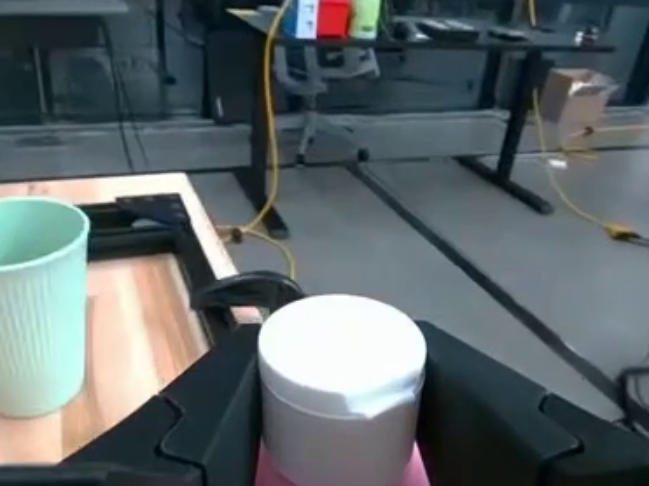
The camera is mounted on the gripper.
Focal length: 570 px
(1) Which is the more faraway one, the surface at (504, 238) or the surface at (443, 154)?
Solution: surface at (443, 154)
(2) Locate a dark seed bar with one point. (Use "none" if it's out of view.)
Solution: none
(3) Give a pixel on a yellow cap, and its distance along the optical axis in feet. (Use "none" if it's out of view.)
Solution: none
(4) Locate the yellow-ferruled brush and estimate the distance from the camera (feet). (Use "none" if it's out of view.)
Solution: none
